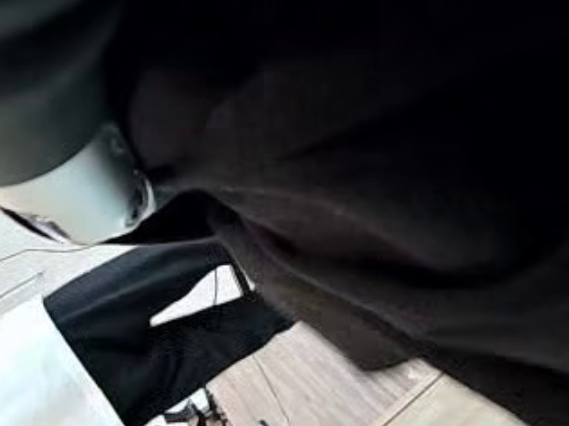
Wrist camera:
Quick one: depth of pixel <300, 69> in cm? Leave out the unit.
6.6
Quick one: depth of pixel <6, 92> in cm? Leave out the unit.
6.7
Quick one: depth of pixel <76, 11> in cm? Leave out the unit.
6.4
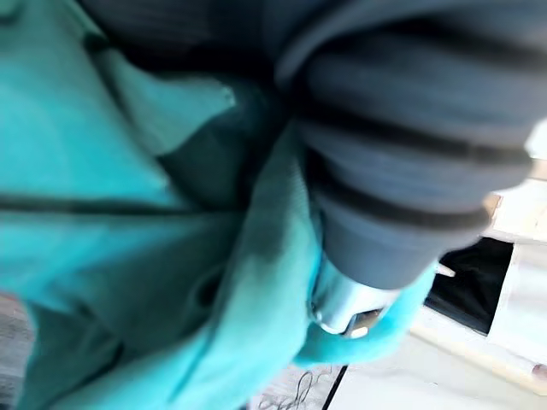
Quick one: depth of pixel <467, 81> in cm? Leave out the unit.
6.1
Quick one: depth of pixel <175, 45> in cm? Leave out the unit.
9.4
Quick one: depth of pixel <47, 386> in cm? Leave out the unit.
8.9
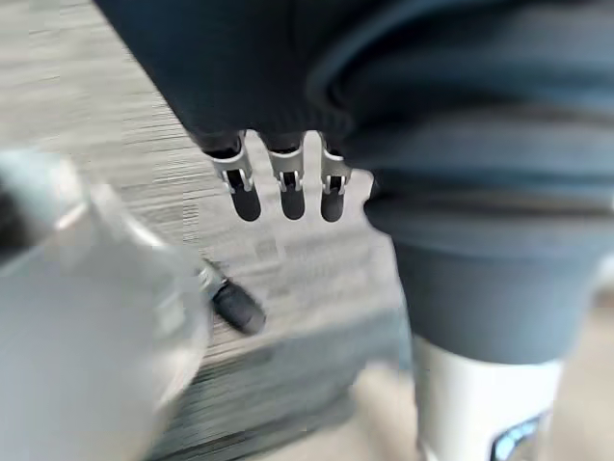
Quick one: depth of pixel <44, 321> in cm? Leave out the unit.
18.0
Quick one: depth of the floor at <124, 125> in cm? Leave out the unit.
56.2
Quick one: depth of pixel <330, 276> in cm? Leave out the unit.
59.8
